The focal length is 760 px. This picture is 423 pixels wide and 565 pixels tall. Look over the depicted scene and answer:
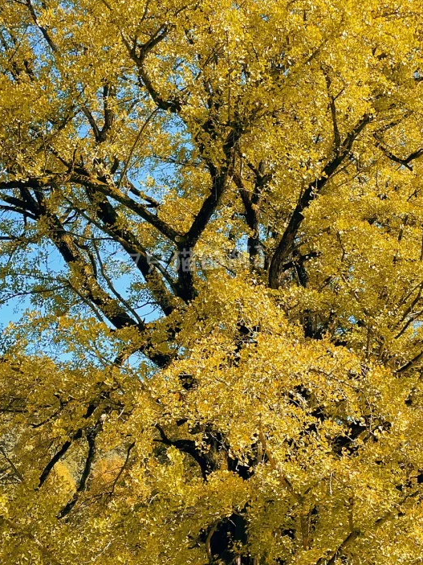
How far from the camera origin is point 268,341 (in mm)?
7682

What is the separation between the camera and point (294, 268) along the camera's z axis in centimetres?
1325

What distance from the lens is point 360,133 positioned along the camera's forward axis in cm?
1016

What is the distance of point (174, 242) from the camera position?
37.7 feet

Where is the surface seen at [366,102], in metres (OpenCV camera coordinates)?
(1.91, -2.21, 9.35)

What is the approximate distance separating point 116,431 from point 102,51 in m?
4.27

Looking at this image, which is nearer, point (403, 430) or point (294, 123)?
point (403, 430)

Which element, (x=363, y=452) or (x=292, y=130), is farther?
(x=292, y=130)

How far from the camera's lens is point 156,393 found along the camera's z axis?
7.88 m

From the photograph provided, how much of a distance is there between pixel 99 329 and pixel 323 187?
3675 millimetres

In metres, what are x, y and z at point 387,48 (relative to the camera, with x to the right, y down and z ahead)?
(2.16, -2.85, 9.30)

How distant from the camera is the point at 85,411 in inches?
362

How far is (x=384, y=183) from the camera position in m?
10.4

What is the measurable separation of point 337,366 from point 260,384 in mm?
868

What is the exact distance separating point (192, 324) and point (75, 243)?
7.67 ft

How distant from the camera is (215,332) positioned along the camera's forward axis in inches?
371

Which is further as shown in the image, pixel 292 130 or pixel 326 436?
pixel 292 130

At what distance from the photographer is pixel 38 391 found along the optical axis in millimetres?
9293

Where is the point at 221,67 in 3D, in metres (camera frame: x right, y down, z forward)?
(0.13, -2.61, 9.40)

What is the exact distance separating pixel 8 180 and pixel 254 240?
4.56 m

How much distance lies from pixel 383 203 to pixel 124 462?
623 centimetres
